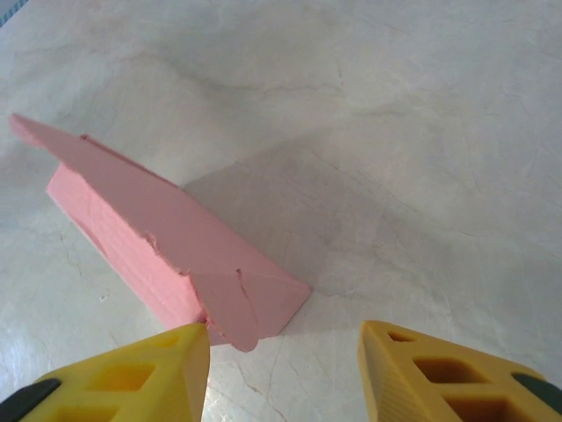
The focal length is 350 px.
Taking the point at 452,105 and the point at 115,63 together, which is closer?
the point at 452,105

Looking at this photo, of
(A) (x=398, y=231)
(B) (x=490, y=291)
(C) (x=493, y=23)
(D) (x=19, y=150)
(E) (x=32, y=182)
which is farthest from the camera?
(D) (x=19, y=150)

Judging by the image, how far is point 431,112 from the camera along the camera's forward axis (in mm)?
255

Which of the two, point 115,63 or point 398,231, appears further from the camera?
point 115,63

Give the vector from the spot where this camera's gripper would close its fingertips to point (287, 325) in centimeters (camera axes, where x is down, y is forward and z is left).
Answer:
(4.4, 14.8, -0.6)

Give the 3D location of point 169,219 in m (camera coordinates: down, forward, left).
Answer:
(0.004, 0.175, 0.054)

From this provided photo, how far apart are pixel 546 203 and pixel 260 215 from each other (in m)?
0.191

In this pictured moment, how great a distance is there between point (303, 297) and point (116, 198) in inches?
5.42

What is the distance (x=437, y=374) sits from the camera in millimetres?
72

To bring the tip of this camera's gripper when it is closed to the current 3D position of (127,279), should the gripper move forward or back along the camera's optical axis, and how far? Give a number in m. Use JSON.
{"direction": "forward", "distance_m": 0.082}

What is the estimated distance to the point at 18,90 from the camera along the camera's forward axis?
460mm

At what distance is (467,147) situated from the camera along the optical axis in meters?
0.238

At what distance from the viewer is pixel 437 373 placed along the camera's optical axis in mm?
72

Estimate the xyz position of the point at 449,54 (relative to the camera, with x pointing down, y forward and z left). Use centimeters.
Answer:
(-12.3, 26.5, -13.4)

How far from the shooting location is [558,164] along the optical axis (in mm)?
216

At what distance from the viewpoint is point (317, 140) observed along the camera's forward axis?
11.02 inches

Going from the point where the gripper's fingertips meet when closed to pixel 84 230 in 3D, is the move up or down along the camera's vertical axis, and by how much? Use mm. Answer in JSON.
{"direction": "up", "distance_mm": 24}

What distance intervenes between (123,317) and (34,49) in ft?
1.400

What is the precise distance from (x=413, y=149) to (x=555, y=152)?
0.085m

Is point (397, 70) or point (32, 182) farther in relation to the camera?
point (32, 182)

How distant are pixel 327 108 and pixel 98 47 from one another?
324mm

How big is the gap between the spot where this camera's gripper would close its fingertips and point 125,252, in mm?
117

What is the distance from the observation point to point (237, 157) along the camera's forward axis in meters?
0.301

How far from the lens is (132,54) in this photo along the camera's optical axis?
401 millimetres

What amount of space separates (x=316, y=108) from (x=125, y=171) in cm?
16.2

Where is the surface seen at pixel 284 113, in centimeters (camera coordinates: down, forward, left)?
(-8.5, 30.0, -0.7)

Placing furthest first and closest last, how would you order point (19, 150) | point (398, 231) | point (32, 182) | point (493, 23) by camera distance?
point (19, 150) → point (32, 182) → point (493, 23) → point (398, 231)
